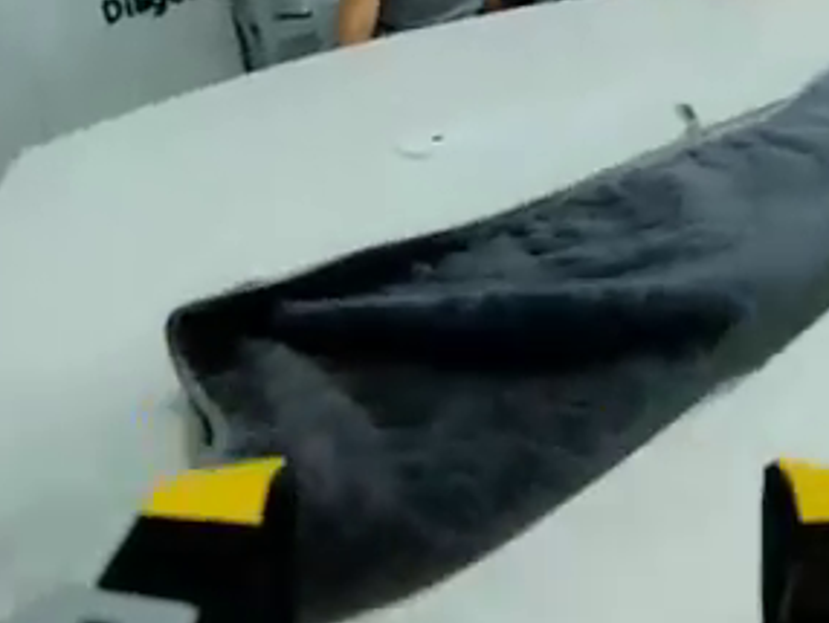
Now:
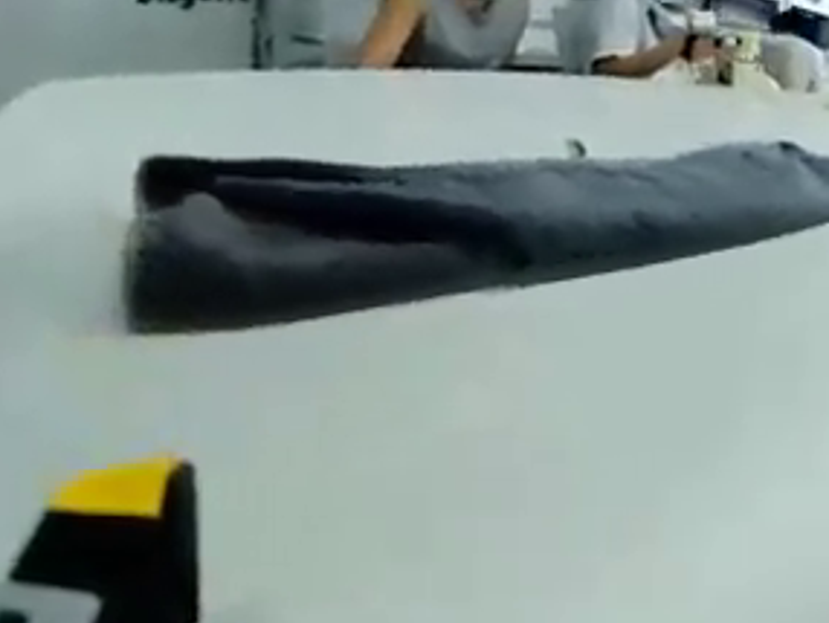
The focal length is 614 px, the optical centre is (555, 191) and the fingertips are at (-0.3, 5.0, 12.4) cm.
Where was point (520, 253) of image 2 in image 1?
[726, 325]
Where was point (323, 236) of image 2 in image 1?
[460, 372]
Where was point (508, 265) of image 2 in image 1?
[715, 345]
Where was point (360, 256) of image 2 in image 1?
[531, 400]
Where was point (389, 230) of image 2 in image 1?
[567, 354]
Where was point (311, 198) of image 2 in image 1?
[425, 317]
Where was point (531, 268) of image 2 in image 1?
[750, 335]
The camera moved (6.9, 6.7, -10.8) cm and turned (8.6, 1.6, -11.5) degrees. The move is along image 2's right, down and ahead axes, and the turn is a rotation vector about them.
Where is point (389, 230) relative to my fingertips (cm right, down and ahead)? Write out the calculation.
Same point in image 1: (567, 354)
Lens distortion: small
Without the rotation = (567, 354) rotated by (-8.6, -1.6, 11.5) degrees = (506, 454)
Disparity in y = 454 - 230 = 224 px
Pixels from centre = 454 - 191 = 263 px
Depth = (focal length · move down - pixels from centre · move ahead) / disparity = (614 · 6.7 - 263 · (-10.8)) / 224 = (4113.8 - (-2840.4)) / 224 = 6954.2 / 224 = 31.0 cm
Right of the camera ≈ -8.6 cm
Down from the camera ≈ 2.0 cm
Offset = (right, down, depth) - fingertips = (-8.6, 2.0, 31.0) - (-0.3, 5.0, 12.4) = (-8.3, -3.0, 18.6) cm
If I closed now, would that point be between the fingertips? no
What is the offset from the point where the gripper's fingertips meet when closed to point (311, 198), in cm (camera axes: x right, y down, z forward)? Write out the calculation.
Same point in image 1: (425, 317)
Lens distortion: small
Without the rotation = (425, 317) rotated by (-8.6, -1.6, 11.5) degrees = (368, 385)
Disparity in y = 385 - 198 = 187 px
Pixels from centre = 385 - 191 = 194 px
Depth = (focal length · move down - pixels from centre · move ahead) / disparity = (614 · 6.7 - 194 · (-10.8)) / 187 = (4113.8 - (-2095.2)) / 187 = 6209 / 187 = 33.2 cm
Right of the camera ≈ -14.0 cm
Down from the camera ≈ 0.4 cm
Offset = (right, down, depth) - fingertips = (-14.0, 0.4, 33.2) - (-0.3, 5.0, 12.4) = (-13.7, -4.6, 20.8) cm
If I closed now, would that point be between the fingertips? no
